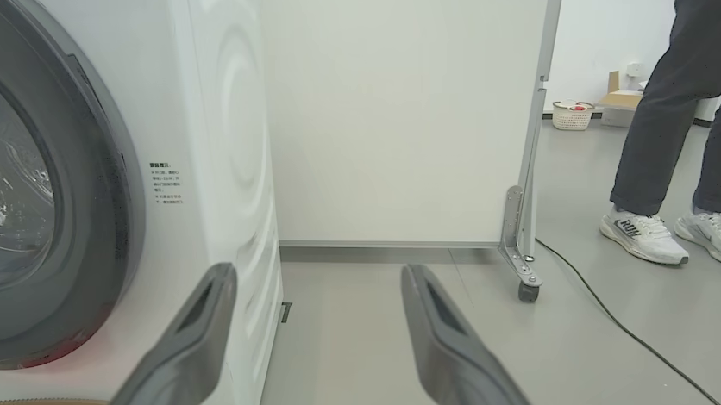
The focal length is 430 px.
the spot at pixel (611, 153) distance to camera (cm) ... 230.5
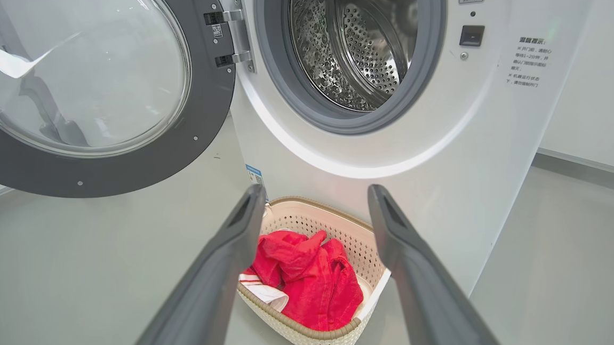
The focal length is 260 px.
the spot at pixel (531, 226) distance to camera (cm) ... 64.4
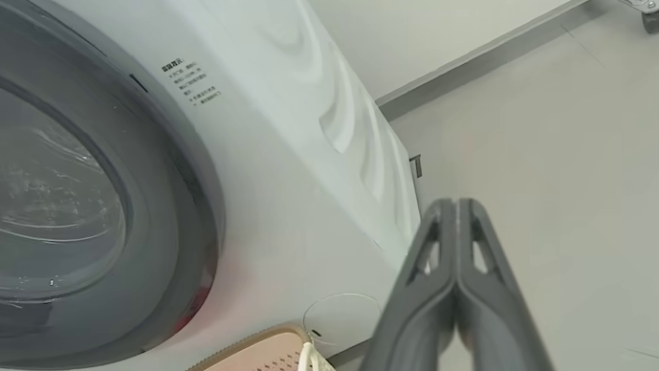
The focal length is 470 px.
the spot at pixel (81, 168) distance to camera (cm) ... 57.1
